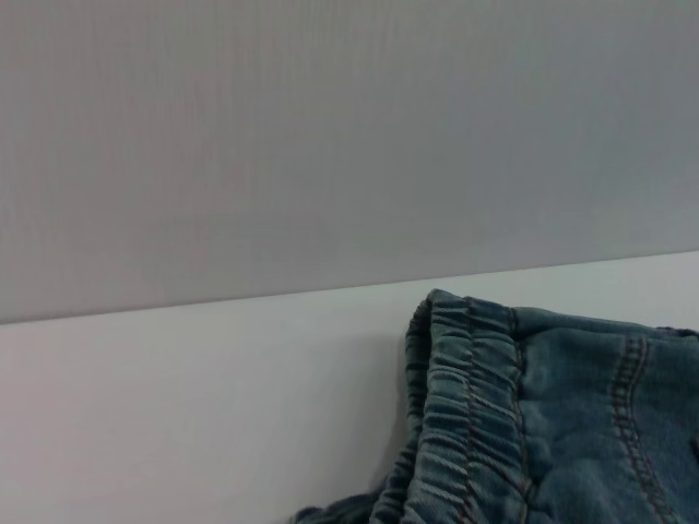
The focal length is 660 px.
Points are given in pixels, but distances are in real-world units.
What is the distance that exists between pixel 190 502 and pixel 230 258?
131 mm

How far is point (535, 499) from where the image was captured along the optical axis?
0.791 feet

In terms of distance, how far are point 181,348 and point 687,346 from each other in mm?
243

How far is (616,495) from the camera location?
257 millimetres

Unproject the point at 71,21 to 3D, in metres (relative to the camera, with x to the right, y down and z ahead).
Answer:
(-0.104, -0.094, 0.260)

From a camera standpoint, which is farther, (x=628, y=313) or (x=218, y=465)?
(x=628, y=313)

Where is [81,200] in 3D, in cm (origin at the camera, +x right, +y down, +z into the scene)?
(-12.3, -3.1, 31.6)

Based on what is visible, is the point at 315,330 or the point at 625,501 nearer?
the point at 625,501

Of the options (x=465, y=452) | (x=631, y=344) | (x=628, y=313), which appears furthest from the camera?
(x=628, y=313)

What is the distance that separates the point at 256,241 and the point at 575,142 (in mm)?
178

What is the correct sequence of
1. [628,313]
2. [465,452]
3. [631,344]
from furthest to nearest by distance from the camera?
[628,313] > [631,344] > [465,452]

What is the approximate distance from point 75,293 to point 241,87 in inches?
5.80

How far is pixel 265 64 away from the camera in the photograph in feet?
0.949

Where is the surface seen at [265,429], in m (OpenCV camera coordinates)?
(-0.036, 0.077, 0.313)

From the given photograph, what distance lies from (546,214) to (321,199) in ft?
0.449

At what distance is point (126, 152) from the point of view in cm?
30.4

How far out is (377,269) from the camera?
39.4 cm

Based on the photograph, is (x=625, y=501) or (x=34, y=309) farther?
(x=34, y=309)

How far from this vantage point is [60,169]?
0.303m

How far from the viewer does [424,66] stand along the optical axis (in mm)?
305

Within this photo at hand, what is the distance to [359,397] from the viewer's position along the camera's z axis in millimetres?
331

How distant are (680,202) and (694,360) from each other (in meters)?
0.142

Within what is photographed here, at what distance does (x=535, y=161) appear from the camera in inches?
14.14
